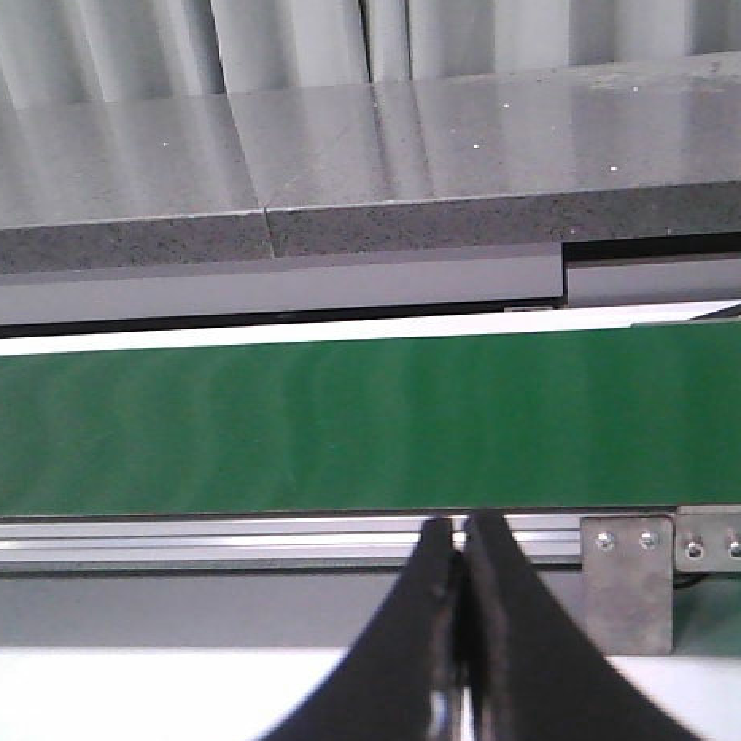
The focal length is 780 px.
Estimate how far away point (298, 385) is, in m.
0.397
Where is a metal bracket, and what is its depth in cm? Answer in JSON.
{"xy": [625, 549], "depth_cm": 29.4}
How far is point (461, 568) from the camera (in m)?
0.095
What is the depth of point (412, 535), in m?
0.303
